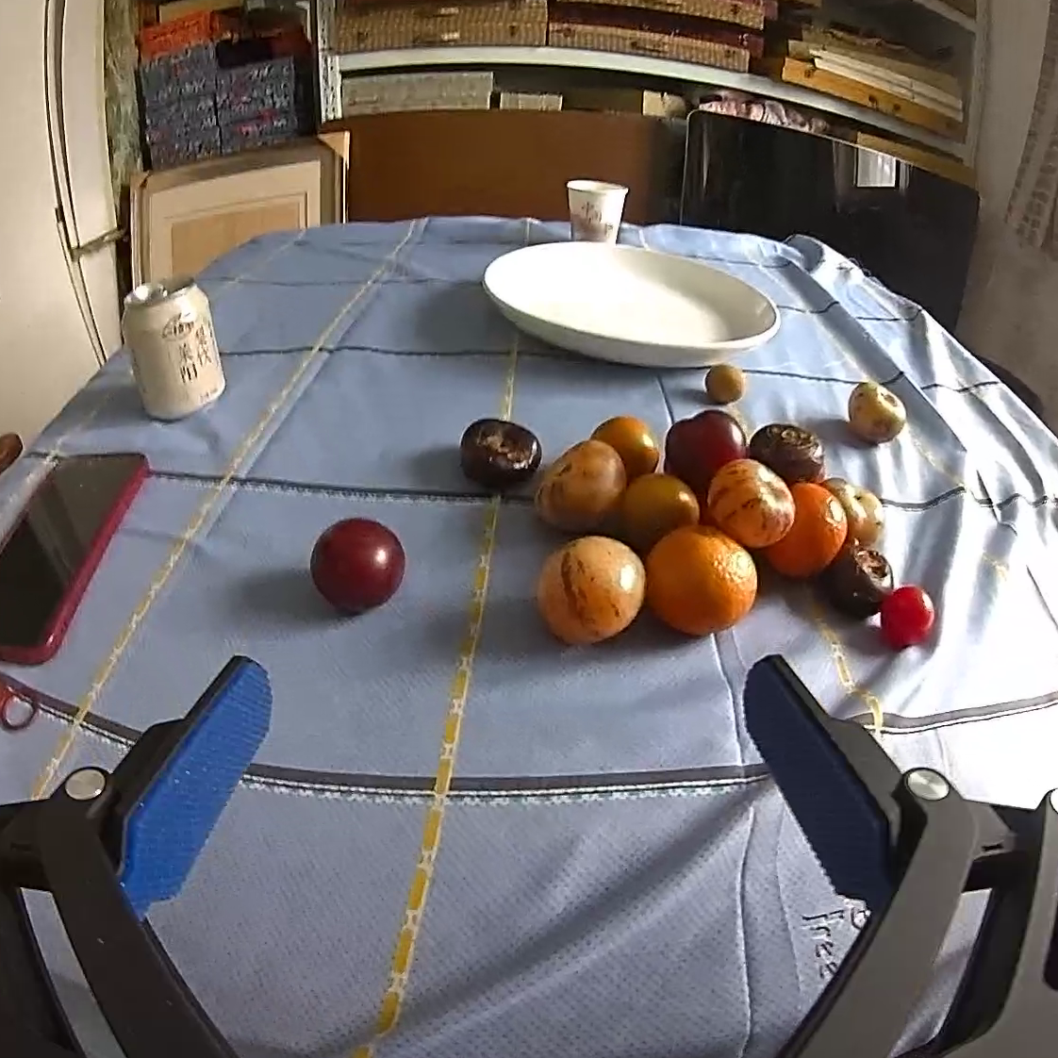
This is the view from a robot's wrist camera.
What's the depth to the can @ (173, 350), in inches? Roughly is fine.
around 13 inches
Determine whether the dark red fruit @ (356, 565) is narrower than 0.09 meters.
yep
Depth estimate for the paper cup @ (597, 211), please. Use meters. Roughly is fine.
around 0.62 meters
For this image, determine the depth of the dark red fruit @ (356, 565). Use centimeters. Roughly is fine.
around 23 centimeters
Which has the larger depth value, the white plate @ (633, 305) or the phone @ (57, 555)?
the white plate
